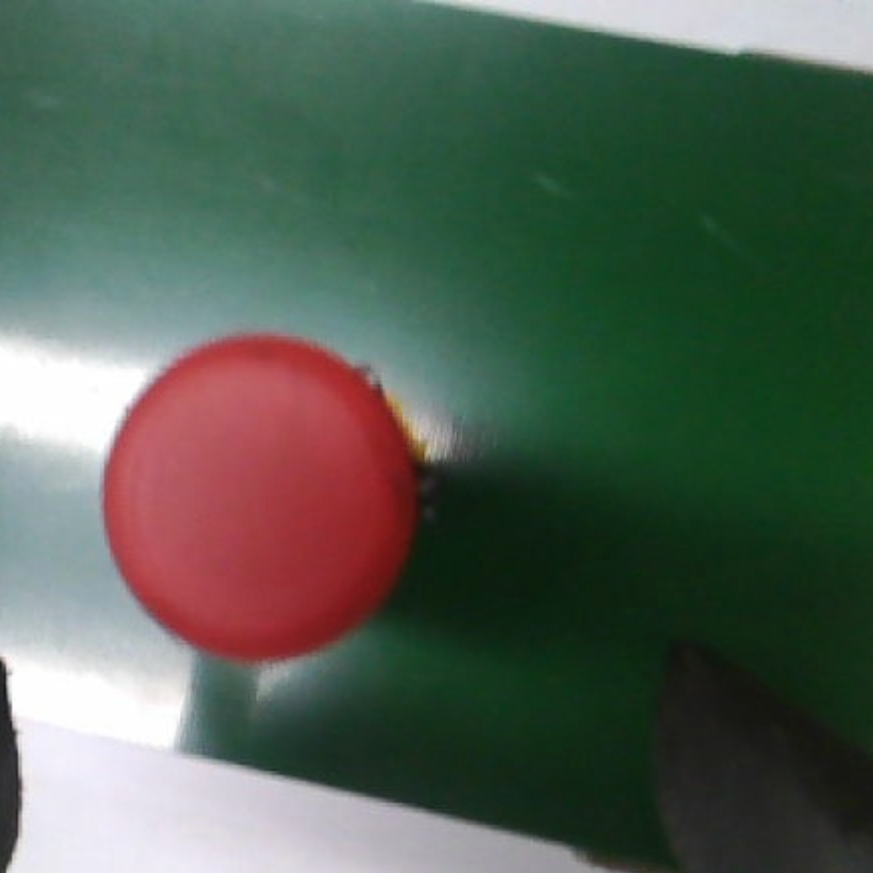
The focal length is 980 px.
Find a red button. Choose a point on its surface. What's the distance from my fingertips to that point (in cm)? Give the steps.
Where the fingertips would meet: at (357, 727), depth ≈ 11.7 cm
Red button: at (261, 485), depth ≈ 9.3 cm
Forward = object depth − fingertip depth = 9.3 − 11.7 = -2.4 cm
Right of the fingertips ≈ -1.0 cm
Down from the fingertips ≈ -2.9 cm
Total distance = √(forward² + right² + down²) = √((-2.4)² + (-1.0)² + (-2.9)²) = 3.9 cm
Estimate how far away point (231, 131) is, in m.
0.195
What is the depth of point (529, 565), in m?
0.188
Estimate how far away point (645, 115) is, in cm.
18.9
